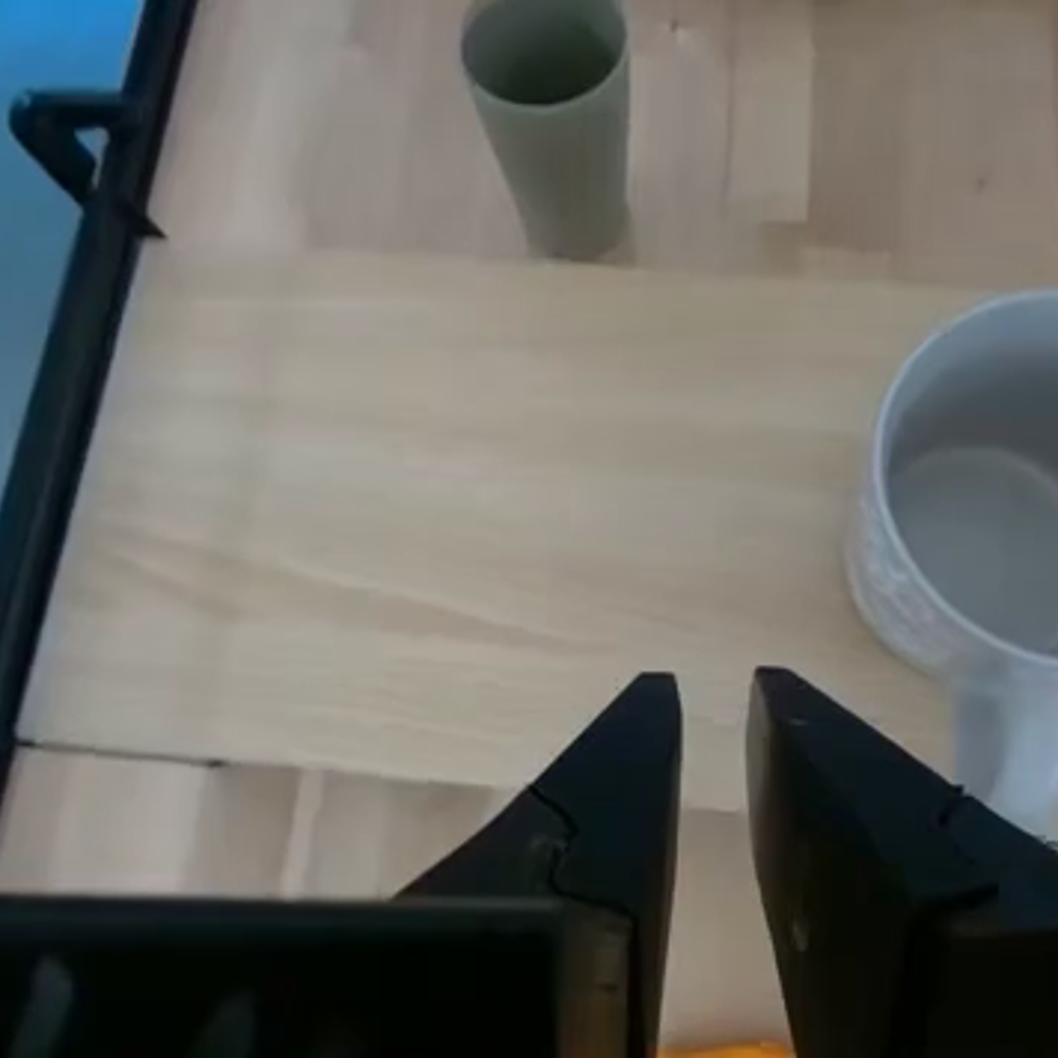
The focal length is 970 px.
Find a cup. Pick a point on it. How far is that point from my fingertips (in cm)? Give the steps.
Where the fingertips would meet: at (716, 713), depth: about 11.0 cm
Cup: at (542, 46), depth: about 45.1 cm
Forward = object depth - fingertip depth = 45.1 - 11.0 = 34.1 cm
Right of the fingertips: about -5.0 cm
Down from the fingertips: about -25.5 cm
Straight-line distance = sqrt(forward^2 + right^2 + down^2) = sqrt(34.1^2 + (-5.0)^2 + (-25.5)^2) = 42.9 cm
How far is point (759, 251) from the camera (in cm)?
53.2
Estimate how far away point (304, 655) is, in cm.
33.4
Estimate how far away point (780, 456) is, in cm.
34.7
